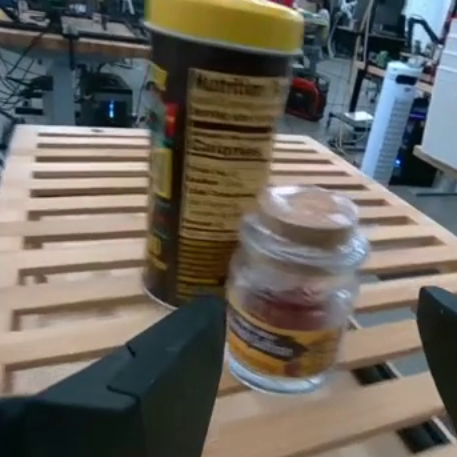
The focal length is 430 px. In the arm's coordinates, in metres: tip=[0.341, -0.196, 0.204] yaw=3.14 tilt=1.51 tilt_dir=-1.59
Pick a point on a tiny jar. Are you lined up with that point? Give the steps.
Tiny jar: pixel (292, 287)
Spot straight below the gripper: (291, 426)
Offset right in the picture ≈ -0.007 m
Offset up in the picture ≈ 0.011 m
Picture right, in the arm's axes = (cos(yaw), sin(yaw)) = (cos(3.14), sin(3.14)) = (-1.000, 0.002)
Picture up, in the arm's axes = (-sin(yaw), cos(yaw)) = (-0.002, -1.000)
Move = offset right × picture right + offset up × picture up = -0.007 × (-1.000, 0.002) + 0.011 × (-0.002, -1.000) = (0.007, -0.011) m
Goal = tip + move = (0.341, -0.196) + (0.007, -0.011) = (0.348, -0.207) m
Distance to move = √(0.007² + (-0.011)²) = 0.013 m
Lined up (within 0.02 m)? 0.013 < 0.02, so yes
